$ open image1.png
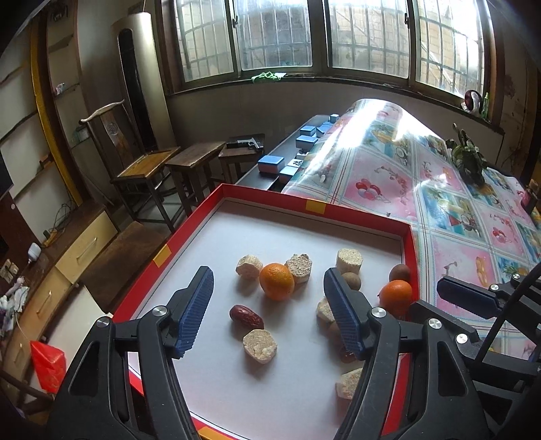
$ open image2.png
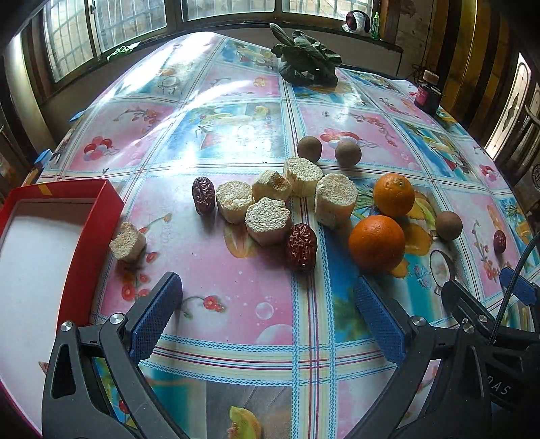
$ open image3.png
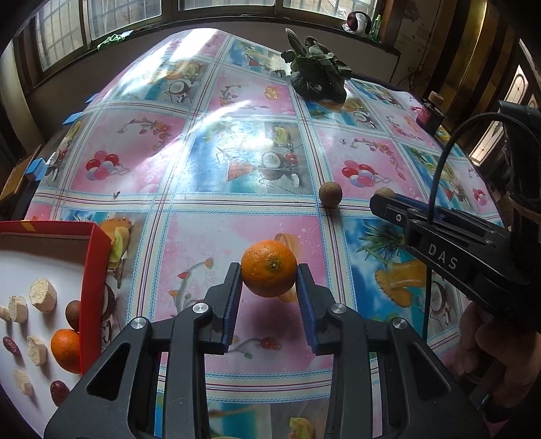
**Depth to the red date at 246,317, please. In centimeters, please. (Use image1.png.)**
16.2 centimeters

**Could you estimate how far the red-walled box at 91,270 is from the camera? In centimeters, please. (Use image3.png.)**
10.8 centimeters

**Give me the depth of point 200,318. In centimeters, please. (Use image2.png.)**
10.1 centimeters

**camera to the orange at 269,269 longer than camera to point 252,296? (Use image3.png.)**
no

